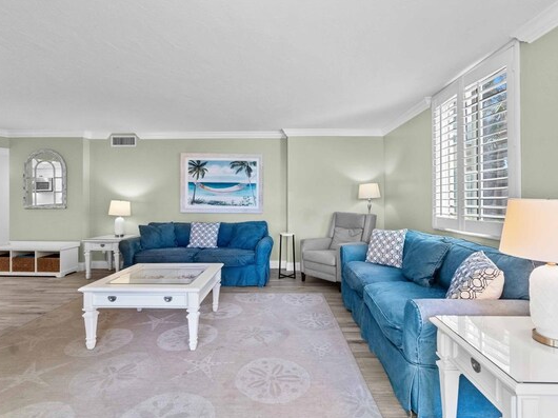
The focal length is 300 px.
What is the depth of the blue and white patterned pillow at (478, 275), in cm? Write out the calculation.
Endpoints: (450, 281), (504, 281)
Real size ~ 32.5 cm
Size in pixels = 504 - 450 = 54 px
Distance = focal length * real size / size in pixels = 300 * 32.5 / 54 = 180.6 cm
